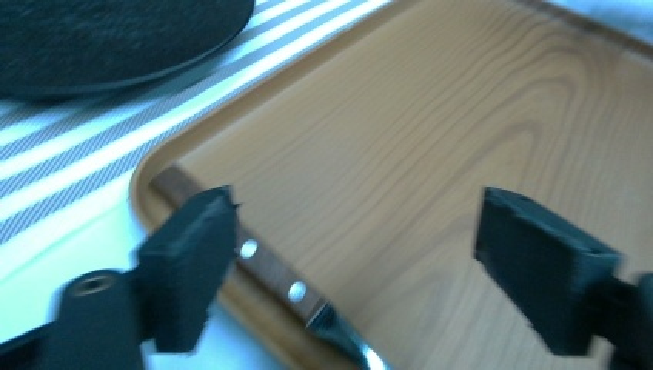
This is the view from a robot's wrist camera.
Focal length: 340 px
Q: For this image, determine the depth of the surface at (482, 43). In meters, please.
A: 0.276
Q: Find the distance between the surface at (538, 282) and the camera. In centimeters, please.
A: 7.3
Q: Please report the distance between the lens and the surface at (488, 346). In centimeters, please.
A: 13.9
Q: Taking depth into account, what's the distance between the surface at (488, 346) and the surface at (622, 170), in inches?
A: 6.2
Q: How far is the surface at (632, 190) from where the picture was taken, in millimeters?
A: 200
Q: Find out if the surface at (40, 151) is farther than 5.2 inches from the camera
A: yes
